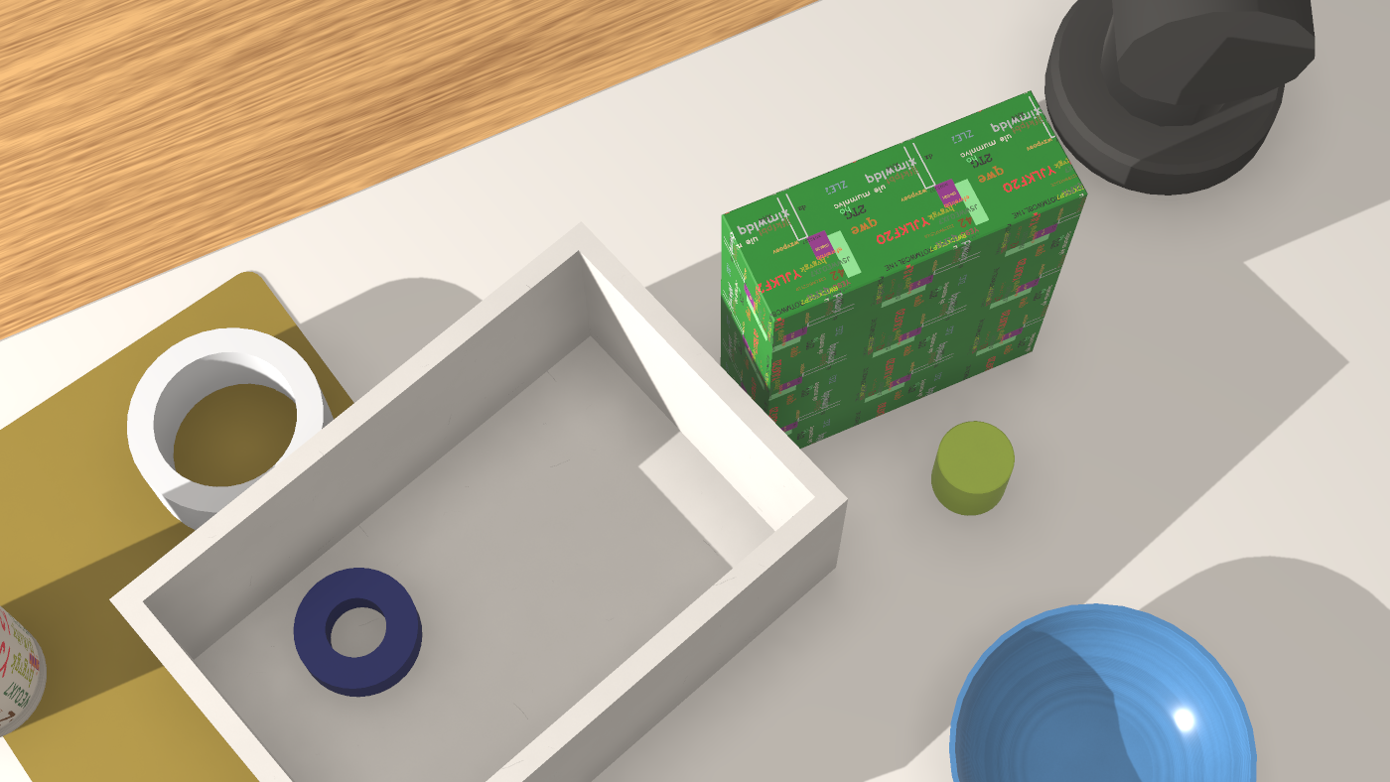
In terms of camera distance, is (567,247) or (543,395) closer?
(567,247)

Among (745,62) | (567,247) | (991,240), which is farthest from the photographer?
(745,62)

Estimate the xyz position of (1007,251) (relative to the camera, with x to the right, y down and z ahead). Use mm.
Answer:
(151, -67, 1115)

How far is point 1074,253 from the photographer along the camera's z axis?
130.2cm

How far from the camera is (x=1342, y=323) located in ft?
4.219

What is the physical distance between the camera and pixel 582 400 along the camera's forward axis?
4.164 ft

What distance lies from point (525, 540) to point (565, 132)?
0.812ft

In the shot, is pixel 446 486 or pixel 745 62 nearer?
pixel 446 486

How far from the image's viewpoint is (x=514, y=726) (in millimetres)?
1206

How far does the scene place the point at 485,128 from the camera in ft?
7.591

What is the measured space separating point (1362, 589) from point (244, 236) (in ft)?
4.396

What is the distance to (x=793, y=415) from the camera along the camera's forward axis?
1204 mm

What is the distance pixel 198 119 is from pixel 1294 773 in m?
1.463

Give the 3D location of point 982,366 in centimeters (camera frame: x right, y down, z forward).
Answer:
(15.8, -1.3, 126.7)

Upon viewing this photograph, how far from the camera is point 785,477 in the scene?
45.13 inches

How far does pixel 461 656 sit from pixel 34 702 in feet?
0.735

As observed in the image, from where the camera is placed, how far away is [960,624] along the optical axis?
4.026ft

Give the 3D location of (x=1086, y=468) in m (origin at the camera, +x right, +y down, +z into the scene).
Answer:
(0.214, 0.043, 1.257)

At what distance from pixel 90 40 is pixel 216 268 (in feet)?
3.748

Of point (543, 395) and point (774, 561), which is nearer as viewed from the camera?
point (774, 561)

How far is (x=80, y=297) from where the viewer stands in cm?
225.3

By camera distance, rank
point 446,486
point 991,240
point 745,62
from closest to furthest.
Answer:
1. point 991,240
2. point 446,486
3. point 745,62

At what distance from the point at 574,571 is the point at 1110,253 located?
353 mm
